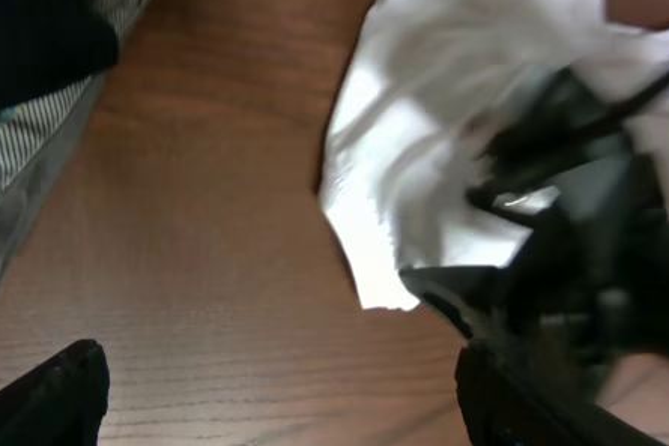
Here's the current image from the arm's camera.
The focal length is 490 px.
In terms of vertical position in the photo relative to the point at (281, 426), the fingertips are further up.
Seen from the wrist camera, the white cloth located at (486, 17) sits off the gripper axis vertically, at 0.03 m up.
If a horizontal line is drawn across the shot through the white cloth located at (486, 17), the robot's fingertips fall below it.
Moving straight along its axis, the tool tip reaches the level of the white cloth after 0.29 m.
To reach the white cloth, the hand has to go right.
